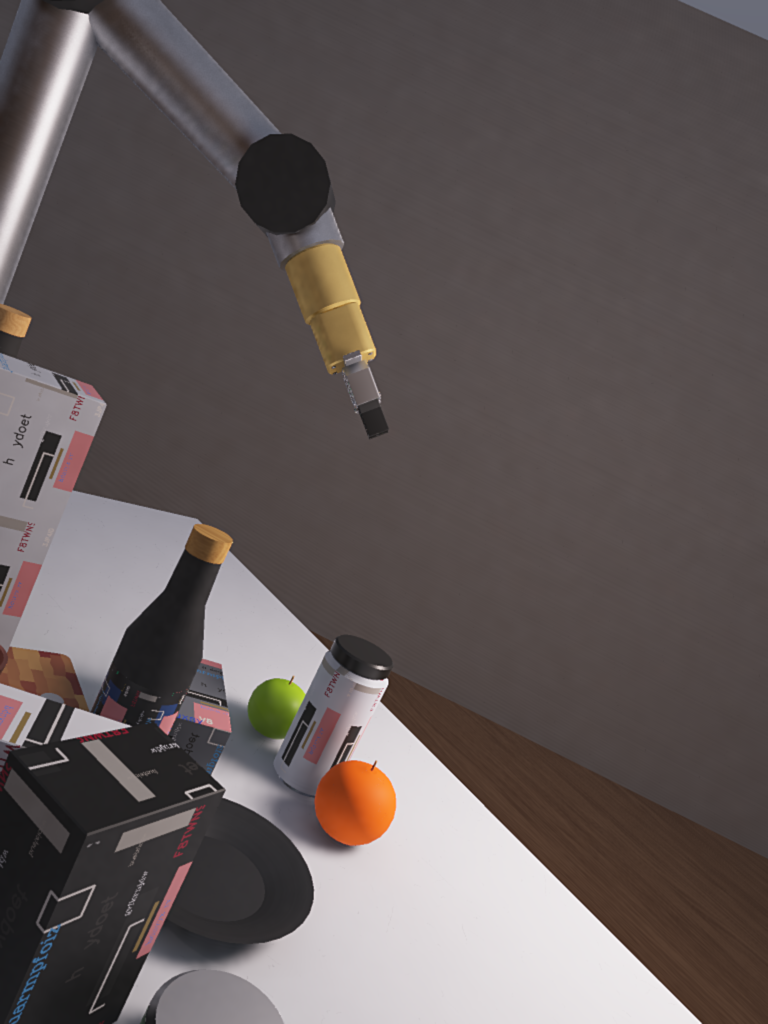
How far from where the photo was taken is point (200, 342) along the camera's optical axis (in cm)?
298.2

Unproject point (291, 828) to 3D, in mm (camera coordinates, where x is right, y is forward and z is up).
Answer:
(-81, 703, -276)

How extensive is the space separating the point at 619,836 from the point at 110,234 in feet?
8.995

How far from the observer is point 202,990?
45.8 cm

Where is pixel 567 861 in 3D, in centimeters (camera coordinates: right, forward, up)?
(51.8, 227.6, -98.7)

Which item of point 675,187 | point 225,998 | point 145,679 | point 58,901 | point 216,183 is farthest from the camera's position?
point 216,183

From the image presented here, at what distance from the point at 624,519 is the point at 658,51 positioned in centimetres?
157.0

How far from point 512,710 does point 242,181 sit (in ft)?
8.368

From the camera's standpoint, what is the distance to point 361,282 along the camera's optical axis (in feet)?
9.464

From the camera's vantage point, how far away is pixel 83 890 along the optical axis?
36.9cm

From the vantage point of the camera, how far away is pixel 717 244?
272.9cm

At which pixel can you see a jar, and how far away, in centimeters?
(333, 712), 73.9 centimeters

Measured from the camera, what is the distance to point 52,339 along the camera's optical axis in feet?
9.997

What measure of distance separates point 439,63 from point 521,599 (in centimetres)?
189.5

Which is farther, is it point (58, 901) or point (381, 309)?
point (381, 309)

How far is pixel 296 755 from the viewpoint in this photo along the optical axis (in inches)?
29.62

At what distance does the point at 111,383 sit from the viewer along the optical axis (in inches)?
119.78
